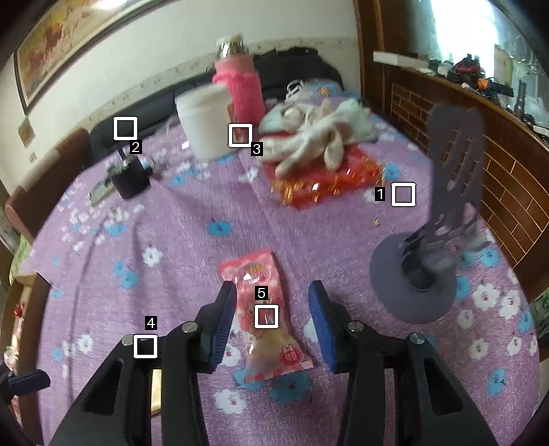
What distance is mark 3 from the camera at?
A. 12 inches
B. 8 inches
A
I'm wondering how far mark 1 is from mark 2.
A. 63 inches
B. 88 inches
A
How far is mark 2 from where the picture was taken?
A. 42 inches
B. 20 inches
A
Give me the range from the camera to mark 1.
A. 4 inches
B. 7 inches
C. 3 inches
B
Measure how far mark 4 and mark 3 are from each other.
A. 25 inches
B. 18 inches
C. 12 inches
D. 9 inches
C
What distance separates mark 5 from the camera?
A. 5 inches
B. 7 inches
A
